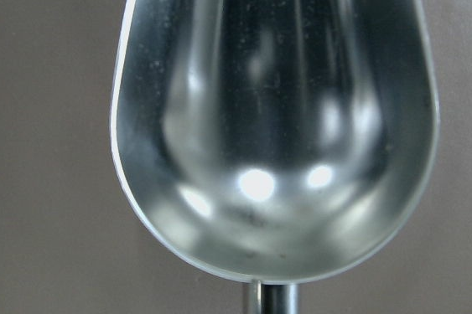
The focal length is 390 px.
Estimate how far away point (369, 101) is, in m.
0.16
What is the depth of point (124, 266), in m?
0.22
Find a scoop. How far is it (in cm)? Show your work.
Location: (275, 120)
Endpoints: (114, 159), (433, 159)
Span in the image = 433 - 114 = 319 px
Real span: about 13.1 cm
Depth = focal length * real span / span in the image = 390 * 13.1 / 319 = 16.0 cm
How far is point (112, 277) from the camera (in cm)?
21.9
